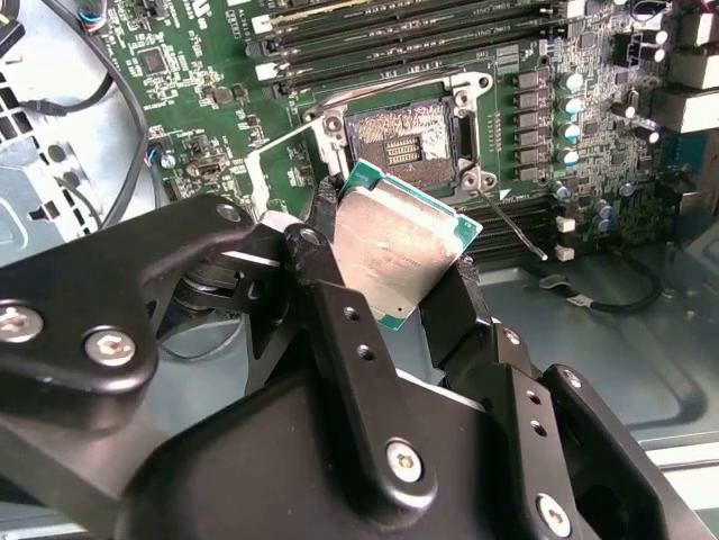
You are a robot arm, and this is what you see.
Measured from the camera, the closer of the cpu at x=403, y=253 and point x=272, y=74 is the cpu at x=403, y=253.
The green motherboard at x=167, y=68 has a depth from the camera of 231 mm.
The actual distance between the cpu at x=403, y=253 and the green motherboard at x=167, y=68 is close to 175 mm.
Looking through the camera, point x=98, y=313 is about 65 mm away.
